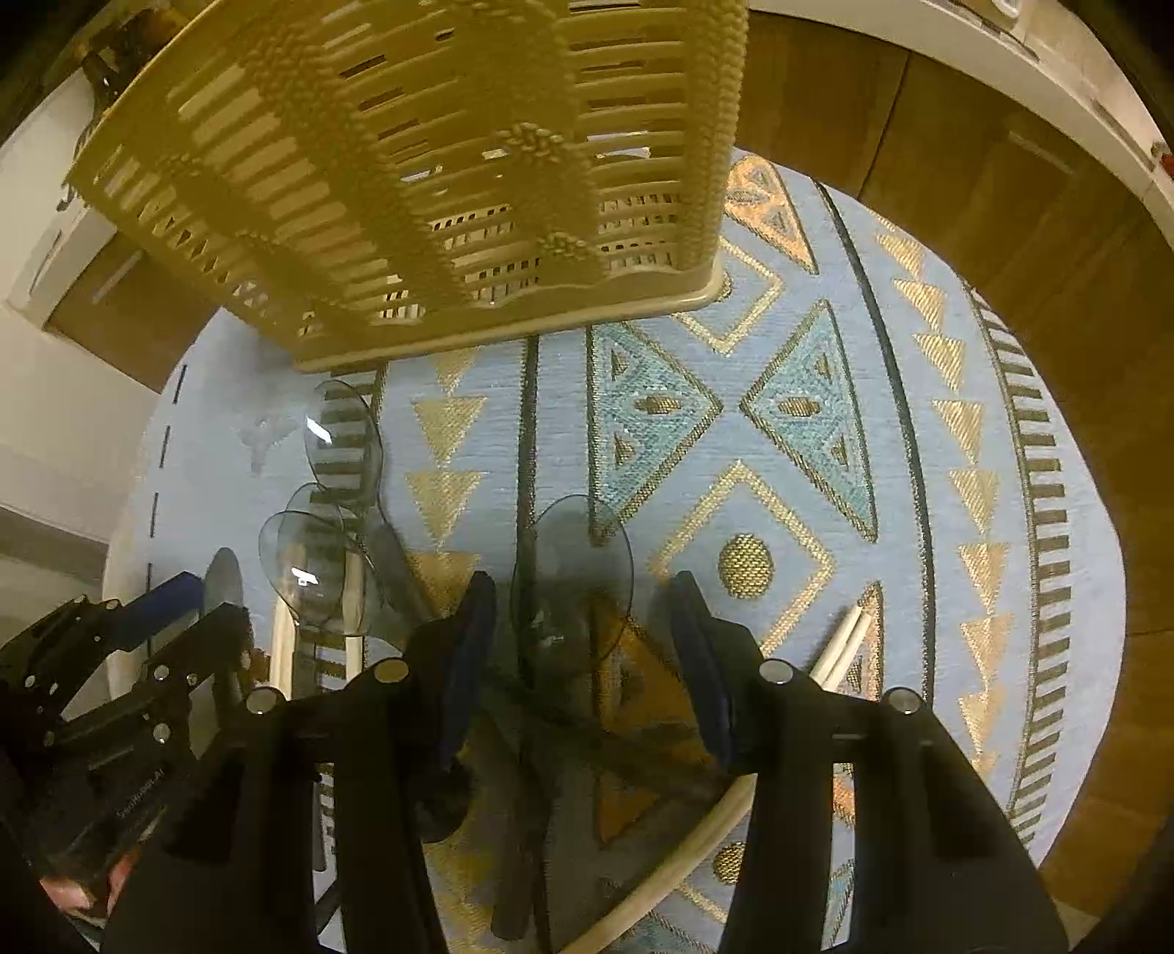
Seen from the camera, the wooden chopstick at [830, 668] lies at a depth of 112 millimetres.
